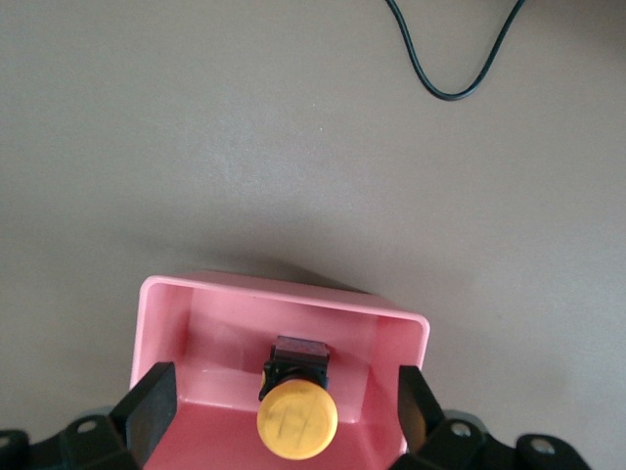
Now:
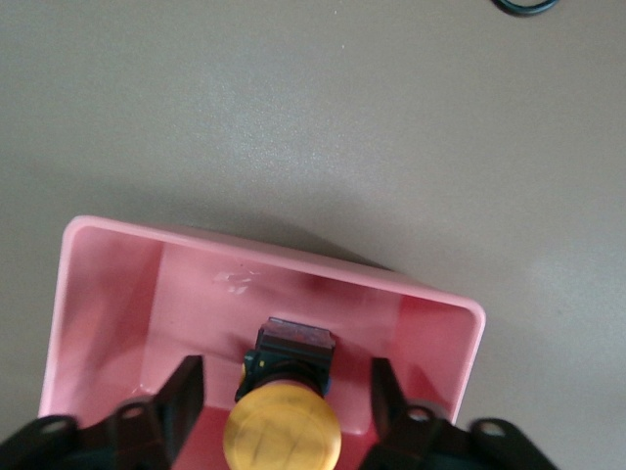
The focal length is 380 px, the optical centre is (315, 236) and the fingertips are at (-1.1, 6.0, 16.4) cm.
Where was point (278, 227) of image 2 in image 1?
[279, 265]
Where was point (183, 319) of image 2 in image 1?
[211, 342]
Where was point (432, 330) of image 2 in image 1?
[398, 338]
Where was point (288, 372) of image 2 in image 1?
[296, 374]
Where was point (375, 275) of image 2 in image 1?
[354, 300]
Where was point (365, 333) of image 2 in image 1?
[350, 343]
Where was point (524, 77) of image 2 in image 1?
[457, 143]
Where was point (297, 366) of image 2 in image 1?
[303, 370]
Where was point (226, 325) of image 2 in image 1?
[245, 344]
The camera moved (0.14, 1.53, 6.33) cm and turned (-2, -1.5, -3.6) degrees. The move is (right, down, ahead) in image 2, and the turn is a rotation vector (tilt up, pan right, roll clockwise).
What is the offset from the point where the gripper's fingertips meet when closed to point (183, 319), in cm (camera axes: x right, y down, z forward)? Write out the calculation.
In image 1: (211, 342)
Lens distortion: small
Corrected for the turn = (211, 342) rotated by (2, 1.5, 3.6) degrees = (217, 321)
Disparity in x = 217 - 183 = 34 px
Pixels from centre = 217 - 315 = -98 px
Depth = (focal length * move right - pixels from centre * move ahead) / disparity = (380 * 0.14 - (-98) * 6.33) / 34 = (53.2 - (-620.34)) / 34 = 673.54 / 34 = 19.8 cm
Right of the camera = (x - centre x) * depth / focal length = (183 - 315) * 19.8 / 380 = -6.9 cm
Down from the camera = (y - centre y) * depth / focal length = (319 - 236) * 19.8 / 380 = 4.3 cm
From the fingertips = (right, down, depth) - fingertips = (-6.9, 4.3, 19.8) - (-1.1, 6.0, 16.4) = (-5.8, -1.7, 3.4) cm
Between the fingers? no
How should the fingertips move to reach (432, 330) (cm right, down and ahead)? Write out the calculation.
In image 1: (398, 338)
Lens distortion: small
Corrected for the turn = (398, 338) rotated by (2, 1.5, 3.6) degrees = (402, 330)
Disparity in x = 402 - 432 = -30 px
Pixels from centre = 402 - 315 = 87 px
Depth = (focal length * move right - pixels from centre * move ahead) / disparity = (380 * 0.14 - 87 * 6.33) / (-30) = (53.2 - 550.71) / (-30) = -497.51 / (-30) = 16.6 cm
Right of the camera = (x - centre x) * depth / focal length = (432 - 315) * 16.6 / 380 = 5.1 cm
Down from the camera = (y - centre y) * depth / focal length = (330 - 236) * 16.6 / 380 = 4.1 cm
From the fingertips = (right, down, depth) - fingertips = (5.1, 4.1, 16.6) - (-1.1, 6.0, 16.4) = (6.2, -1.9, 0.2) cm
Between the fingers? no
